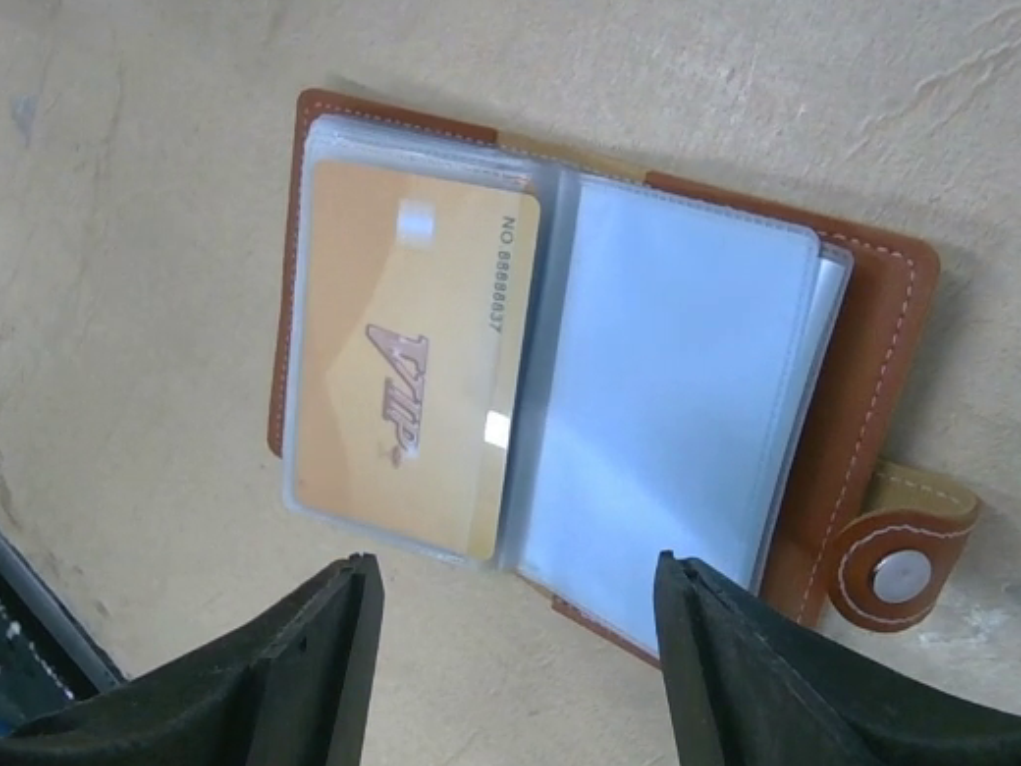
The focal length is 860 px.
- i need the depth for the gold card at (419, 246)
In centimetres, please. Reply in plain English.
- About 18.5cm.
- Longest side of the gold card at (419, 246) — how long? In centimetres, please. Reply in plain English.
- I'd guess 8.5cm.
- Please report the distance between the lens and the card holder at (864, 511). In centimetres, please. Reply in plain English.
- About 15.9cm.
- What distance is there between the gold card at (419, 246) and the card holder at (864, 511)? In centimetres, please. Reply in plain English.
- They're about 10.5cm apart.
